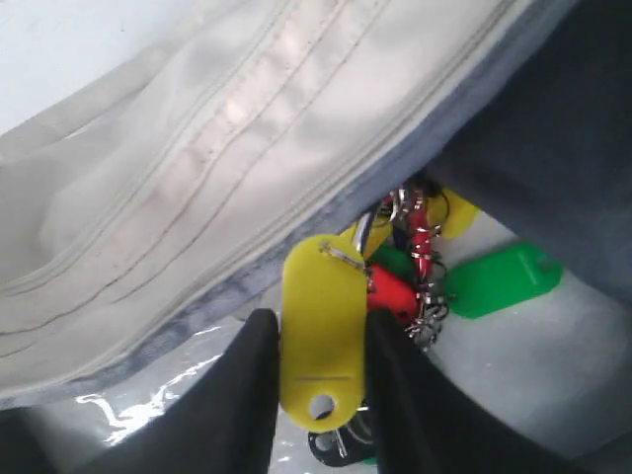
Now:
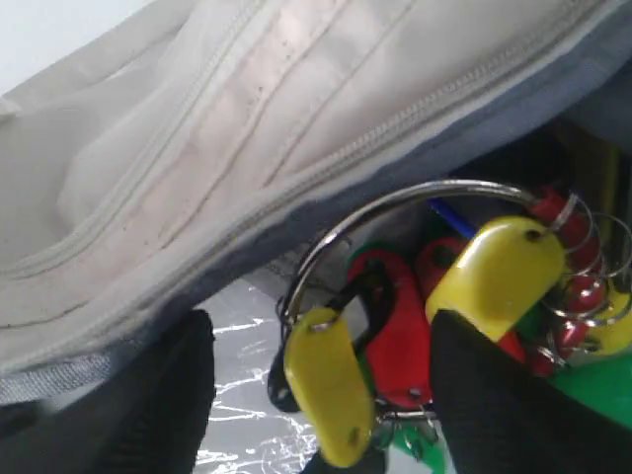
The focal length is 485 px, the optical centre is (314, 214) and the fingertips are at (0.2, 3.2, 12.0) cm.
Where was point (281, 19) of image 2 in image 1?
[227, 106]
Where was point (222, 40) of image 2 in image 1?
[183, 117]
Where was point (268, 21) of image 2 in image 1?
[217, 107]
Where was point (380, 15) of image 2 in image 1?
[293, 106]
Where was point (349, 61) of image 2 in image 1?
[271, 136]
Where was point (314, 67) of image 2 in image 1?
[249, 138]
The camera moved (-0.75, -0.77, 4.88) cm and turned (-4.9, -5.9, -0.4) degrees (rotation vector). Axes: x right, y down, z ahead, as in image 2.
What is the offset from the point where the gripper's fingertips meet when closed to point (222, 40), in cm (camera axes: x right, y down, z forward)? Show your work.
Same point in image 1: (183, 117)
Lens distortion: small, but there's too little parallax to triangulate reliably
Depth by eye ~ 13.2 cm
Right of the camera = (x - centre x) * depth / focal length = (222 - 314) * 13.2 / 485 = -2.5 cm
Down from the camera = (y - centre y) * depth / focal length = (40 - 214) * 13.2 / 485 = -4.7 cm
From the fingertips = (right, down, depth) - fingertips = (-2.5, -4.7, 13.2) - (0.2, 3.2, 12.0) = (-2.7, -7.9, 1.2) cm
Between the fingers? no
